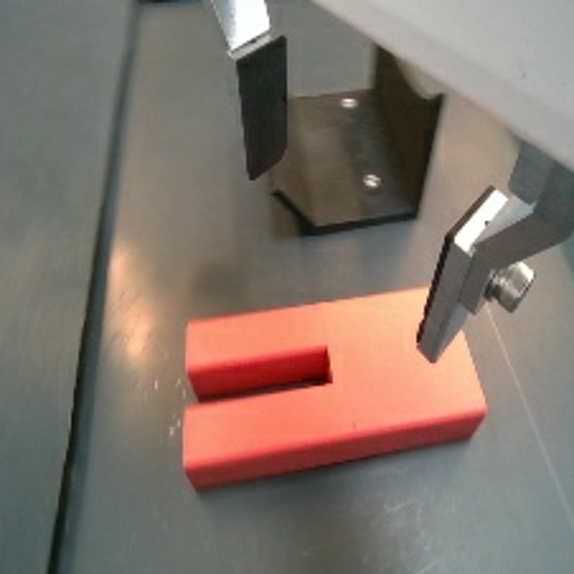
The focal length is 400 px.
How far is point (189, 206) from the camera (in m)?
0.294
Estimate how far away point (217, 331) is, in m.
0.217
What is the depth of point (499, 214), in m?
0.105
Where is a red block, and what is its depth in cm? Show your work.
Position in the image: (377, 394)
Edge pixels: (197, 404), (470, 359)
Apparent span = √((470 - 197)² + (404 - 359)²) = 277 px
Real span ≈ 15.1 cm
Depth = focal length · real span / apparent span = 400 · 15.1 / 277 = 21.8 cm
